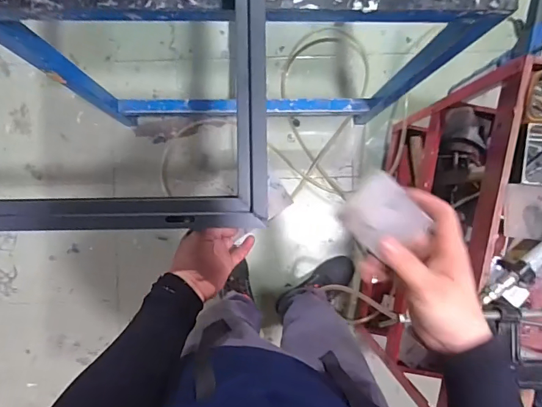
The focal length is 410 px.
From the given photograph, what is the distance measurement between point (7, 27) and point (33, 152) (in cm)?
82.5

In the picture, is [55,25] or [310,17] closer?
[310,17]

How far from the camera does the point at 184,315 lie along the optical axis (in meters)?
0.50

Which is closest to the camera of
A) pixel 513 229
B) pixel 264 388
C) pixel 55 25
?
pixel 264 388

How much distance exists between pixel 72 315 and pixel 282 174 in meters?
0.88

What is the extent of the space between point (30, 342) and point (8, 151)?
665 millimetres

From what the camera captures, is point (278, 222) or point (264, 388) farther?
point (278, 222)

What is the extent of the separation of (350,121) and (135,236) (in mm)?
822

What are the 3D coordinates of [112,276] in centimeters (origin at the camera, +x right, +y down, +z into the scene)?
(-55.1, 25.4, 138.9)

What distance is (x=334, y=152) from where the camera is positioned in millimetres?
1419

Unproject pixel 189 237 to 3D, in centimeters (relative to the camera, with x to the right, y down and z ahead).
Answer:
(-10.7, 4.5, 53.3)

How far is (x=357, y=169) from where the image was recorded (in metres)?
1.44

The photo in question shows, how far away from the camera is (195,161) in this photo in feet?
4.85

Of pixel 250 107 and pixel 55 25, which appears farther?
pixel 55 25

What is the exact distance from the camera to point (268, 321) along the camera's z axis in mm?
1394

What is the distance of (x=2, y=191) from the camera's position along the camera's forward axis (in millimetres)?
1377

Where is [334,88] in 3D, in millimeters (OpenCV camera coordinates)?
(215, -392, 1438)

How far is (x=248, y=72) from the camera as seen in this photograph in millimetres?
472

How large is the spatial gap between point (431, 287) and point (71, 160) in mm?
1347

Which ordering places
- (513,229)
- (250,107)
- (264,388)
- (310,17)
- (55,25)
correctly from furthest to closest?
1. (55,25)
2. (513,229)
3. (310,17)
4. (250,107)
5. (264,388)

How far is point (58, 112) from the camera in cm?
137.5

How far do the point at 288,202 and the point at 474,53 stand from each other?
36.18 inches

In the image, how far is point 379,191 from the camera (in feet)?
1.27
